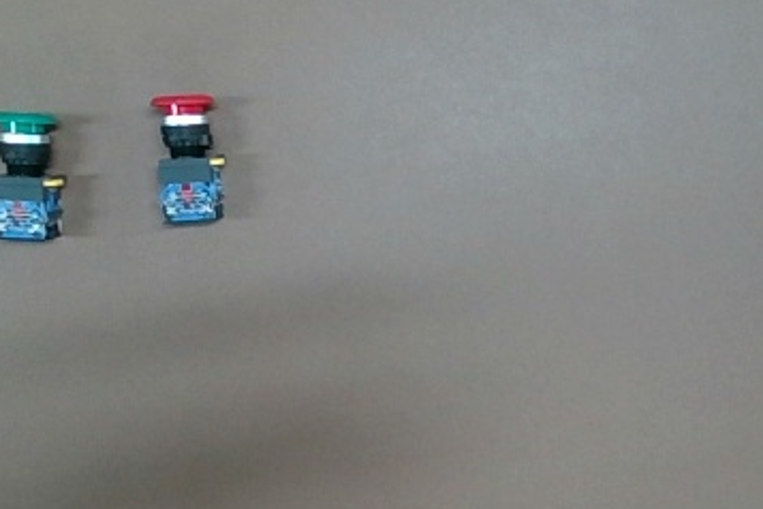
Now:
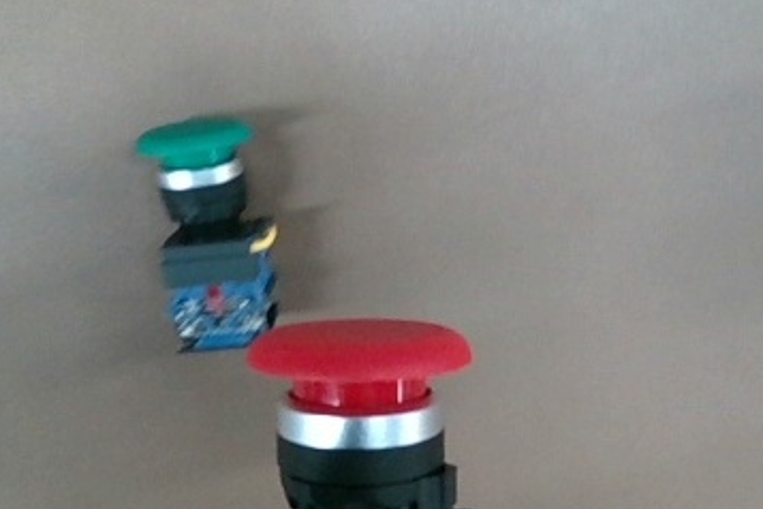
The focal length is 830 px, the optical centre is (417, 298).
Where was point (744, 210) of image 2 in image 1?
[341, 216]
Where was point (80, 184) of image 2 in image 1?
out of view
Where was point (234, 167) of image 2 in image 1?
[43, 138]
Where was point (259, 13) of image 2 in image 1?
[77, 62]
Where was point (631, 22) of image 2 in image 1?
[281, 99]
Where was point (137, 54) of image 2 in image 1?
[5, 72]
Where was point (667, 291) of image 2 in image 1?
[294, 258]
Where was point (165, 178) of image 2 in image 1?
[2, 135]
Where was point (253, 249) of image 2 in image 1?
[44, 184]
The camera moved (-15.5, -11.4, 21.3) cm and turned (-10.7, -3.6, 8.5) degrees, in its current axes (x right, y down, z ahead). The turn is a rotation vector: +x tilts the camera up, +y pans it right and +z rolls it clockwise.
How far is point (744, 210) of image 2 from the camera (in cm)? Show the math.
Same point in image 1: (341, 216)
Lens distortion: small
With the camera's turn undone = (341, 216) rotated by (10.7, 3.6, -8.5) degrees = (368, 65)
Disparity in x = 368 - 744 = -376 px
Pixels from centre = 368 - 417 = -49 px
Depth = (focal length · move right - pixels from centre · move ahead) / disparity = (830 · (-15.5) - (-49) · 21.3) / (-376) = (-12865 - (-1043.7)) / (-376) = -11821.3 / (-376) = 31.4 cm
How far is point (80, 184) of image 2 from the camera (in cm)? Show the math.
Same point in image 1: out of view, so can't triangulate
Estimated depth ≈ 30.6 cm
